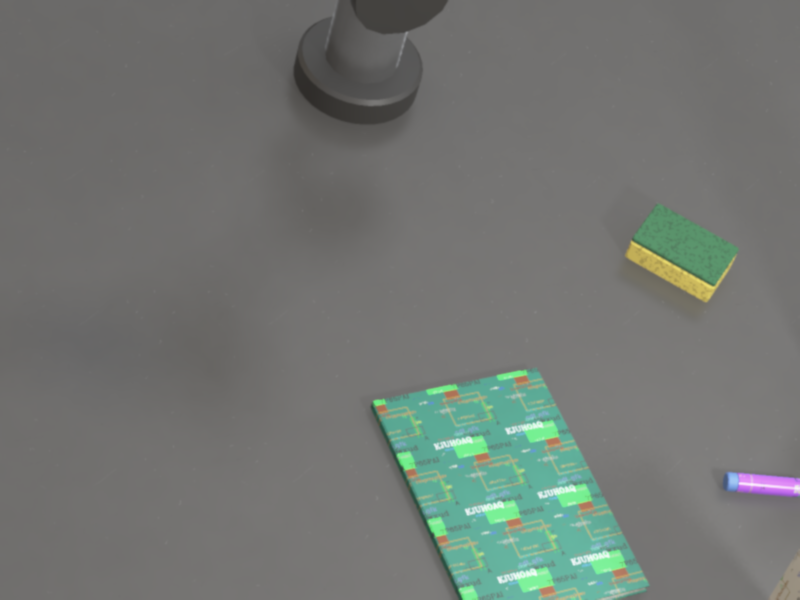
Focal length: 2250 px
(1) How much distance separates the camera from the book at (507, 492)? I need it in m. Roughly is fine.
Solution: 2.0
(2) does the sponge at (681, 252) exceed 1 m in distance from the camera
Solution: Yes.
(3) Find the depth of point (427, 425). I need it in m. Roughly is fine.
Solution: 2.0
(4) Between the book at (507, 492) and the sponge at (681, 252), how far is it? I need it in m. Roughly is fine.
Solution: 0.3
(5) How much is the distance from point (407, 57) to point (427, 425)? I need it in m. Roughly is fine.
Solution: 0.4
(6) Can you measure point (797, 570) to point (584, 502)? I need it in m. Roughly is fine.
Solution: 0.2
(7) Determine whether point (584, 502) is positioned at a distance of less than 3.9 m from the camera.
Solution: Yes.
